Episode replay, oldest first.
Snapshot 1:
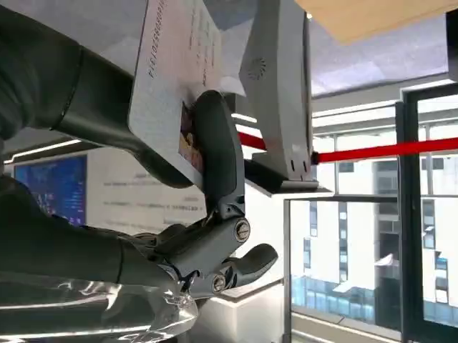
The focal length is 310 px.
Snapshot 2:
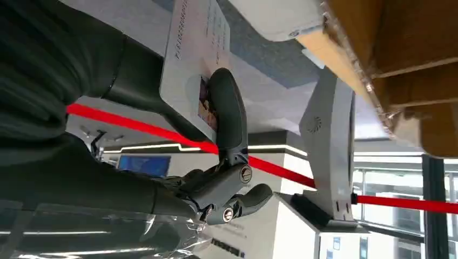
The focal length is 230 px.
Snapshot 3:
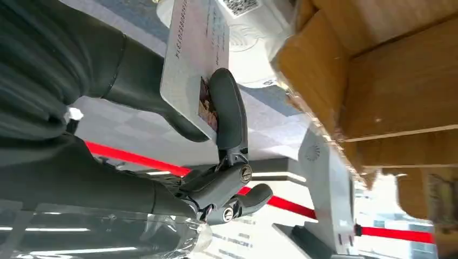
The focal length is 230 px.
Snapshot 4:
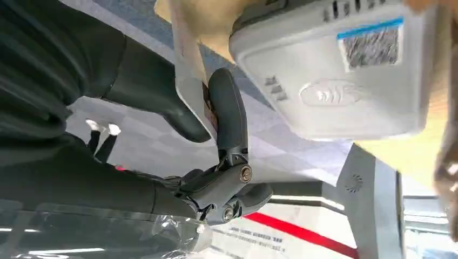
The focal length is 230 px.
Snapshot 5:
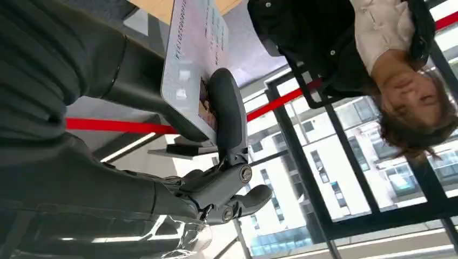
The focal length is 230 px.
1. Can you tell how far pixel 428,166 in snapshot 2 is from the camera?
Approximately 2.89 m.
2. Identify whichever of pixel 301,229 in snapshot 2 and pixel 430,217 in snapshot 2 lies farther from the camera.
Pixel 301,229 in snapshot 2, it's more distant.
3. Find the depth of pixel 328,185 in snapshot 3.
Pixel 328,185 in snapshot 3 sits about 1.16 m away.
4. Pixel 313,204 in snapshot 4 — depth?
Its depth is about 3.05 m.
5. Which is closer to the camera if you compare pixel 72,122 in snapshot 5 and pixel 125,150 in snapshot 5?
It's pixel 72,122 in snapshot 5.
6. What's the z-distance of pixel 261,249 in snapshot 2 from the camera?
Maybe 3.07 m.
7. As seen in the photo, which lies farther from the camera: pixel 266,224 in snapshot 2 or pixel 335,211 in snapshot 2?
Pixel 266,224 in snapshot 2 is farther.
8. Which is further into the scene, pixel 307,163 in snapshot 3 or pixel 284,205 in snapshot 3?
Pixel 307,163 in snapshot 3 sits farther back.
